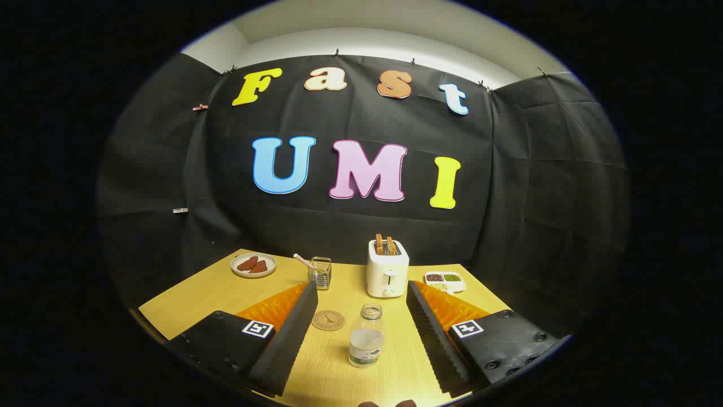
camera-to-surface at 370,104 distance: 759 mm.
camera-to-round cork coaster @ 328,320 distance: 402 mm.
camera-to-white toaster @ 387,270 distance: 508 mm.
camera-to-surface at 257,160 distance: 750 mm.
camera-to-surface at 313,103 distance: 734 mm.
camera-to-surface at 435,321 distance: 79 mm.
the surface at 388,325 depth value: 400 mm.
